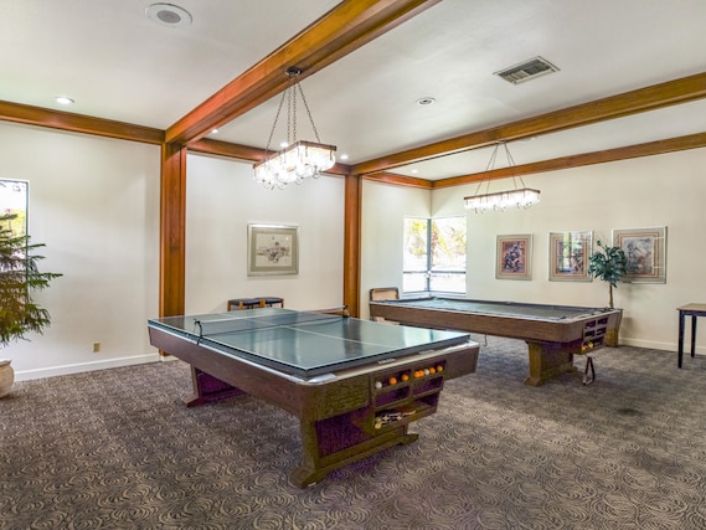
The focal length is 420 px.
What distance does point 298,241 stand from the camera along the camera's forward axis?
7.12 meters

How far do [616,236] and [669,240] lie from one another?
2.26ft

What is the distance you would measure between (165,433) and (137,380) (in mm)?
1730

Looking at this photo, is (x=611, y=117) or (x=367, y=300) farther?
(x=367, y=300)

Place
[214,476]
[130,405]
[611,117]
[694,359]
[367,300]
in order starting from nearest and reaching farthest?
[214,476]
[130,405]
[611,117]
[694,359]
[367,300]

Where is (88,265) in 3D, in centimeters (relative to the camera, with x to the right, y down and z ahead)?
(-323, 0, 501)

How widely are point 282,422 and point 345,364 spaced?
60.8 inches

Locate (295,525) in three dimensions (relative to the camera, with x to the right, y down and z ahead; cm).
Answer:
(-29, 134, 215)

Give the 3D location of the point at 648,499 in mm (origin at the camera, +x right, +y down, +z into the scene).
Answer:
(1675, 1333, 2468)

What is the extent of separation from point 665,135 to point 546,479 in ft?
18.7

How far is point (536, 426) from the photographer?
11.6 feet

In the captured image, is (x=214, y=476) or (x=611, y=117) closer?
(x=214, y=476)

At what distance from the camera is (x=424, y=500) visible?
7.89ft

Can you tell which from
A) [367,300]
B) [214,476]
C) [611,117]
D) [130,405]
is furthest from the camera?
[367,300]

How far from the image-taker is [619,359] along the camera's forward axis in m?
5.90

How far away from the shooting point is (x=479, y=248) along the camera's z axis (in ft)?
28.7

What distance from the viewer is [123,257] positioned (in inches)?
208

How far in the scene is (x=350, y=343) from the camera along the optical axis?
279cm

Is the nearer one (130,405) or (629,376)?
(130,405)

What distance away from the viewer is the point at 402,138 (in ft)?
19.9

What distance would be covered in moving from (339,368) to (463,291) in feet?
23.7

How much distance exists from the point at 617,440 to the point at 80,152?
6.18 metres

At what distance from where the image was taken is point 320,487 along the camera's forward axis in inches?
99.1
